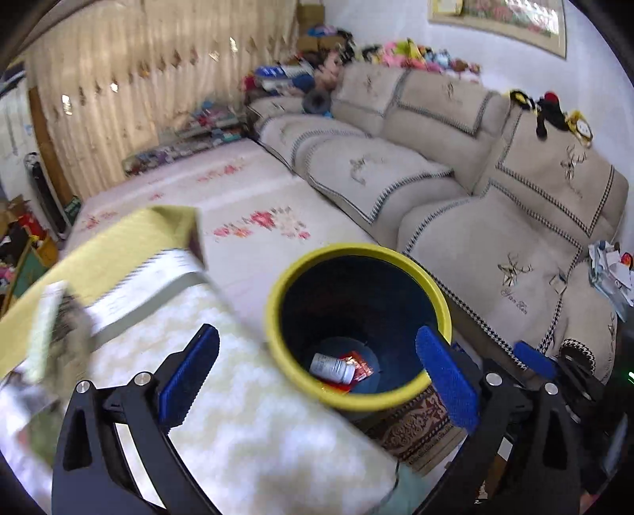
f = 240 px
closer to viewer the surface at <128, 224> vs the surface at <389, 168> ... The surface at <128, 224>
direct distance the surface at <162, 177>–the surface at <389, 168> ... 67.7 inches
the surface at <184, 159> to the surface at <128, 224> dist ... 78.4 inches
Euclidean distance the surface at <463, 404> to the surface at <235, 422> ... 6.4 inches
the surface at <463, 404> vs the surface at <184, 159> farther ... The surface at <184, 159>
